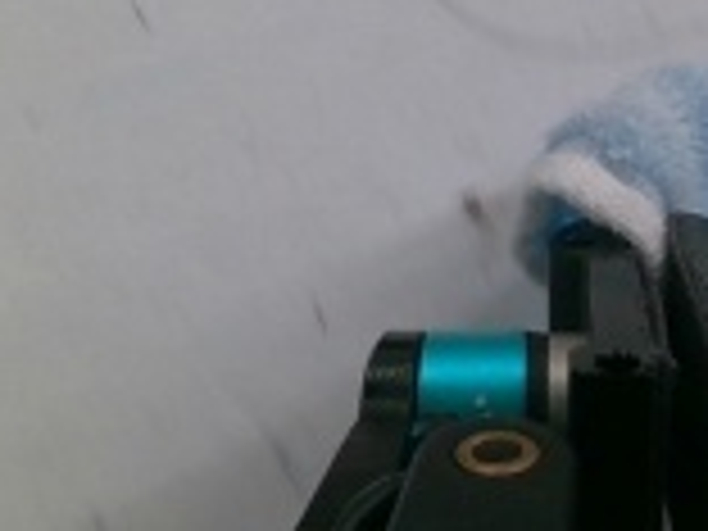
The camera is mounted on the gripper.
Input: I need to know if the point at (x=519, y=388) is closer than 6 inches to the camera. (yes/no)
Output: yes
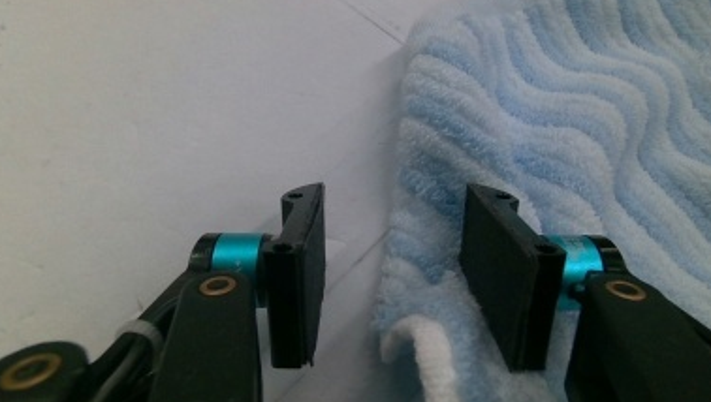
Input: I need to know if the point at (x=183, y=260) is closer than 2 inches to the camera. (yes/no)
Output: no
